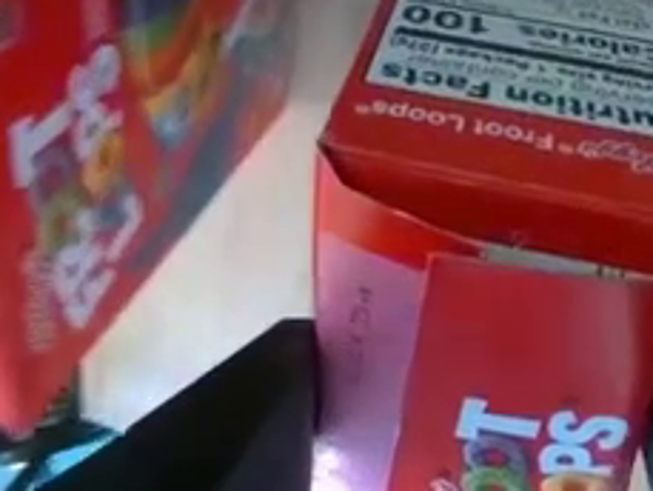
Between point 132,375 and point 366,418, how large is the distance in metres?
0.23

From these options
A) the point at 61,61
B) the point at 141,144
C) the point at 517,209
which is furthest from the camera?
the point at 141,144

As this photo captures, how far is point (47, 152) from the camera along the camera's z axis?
0.13 m

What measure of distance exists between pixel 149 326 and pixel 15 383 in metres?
0.17

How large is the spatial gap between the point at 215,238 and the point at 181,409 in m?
0.19

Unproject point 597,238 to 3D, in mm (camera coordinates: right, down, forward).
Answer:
(24, -1, 81)

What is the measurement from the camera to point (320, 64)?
0.752 ft

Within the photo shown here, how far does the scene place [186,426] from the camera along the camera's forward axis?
77 millimetres

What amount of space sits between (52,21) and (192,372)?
0.657 feet

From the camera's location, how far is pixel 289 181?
0.830 feet

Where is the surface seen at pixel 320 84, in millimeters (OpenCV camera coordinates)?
(-1, -41, 233)

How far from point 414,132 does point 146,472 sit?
38 millimetres

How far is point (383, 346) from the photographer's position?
0.305 ft

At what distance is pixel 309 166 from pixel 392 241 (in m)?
0.16

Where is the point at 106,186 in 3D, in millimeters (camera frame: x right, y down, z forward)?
(-33, -9, 145)

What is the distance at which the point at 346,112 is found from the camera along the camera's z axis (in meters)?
0.09

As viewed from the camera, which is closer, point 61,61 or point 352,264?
point 352,264

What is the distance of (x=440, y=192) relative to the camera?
8.2cm

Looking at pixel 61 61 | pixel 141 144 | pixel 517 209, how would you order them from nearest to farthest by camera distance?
1. pixel 517 209
2. pixel 61 61
3. pixel 141 144

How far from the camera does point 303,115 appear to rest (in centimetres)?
24.0

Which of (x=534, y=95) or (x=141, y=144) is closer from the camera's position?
(x=534, y=95)

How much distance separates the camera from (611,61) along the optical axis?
0.10 m

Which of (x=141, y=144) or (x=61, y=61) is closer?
(x=61, y=61)
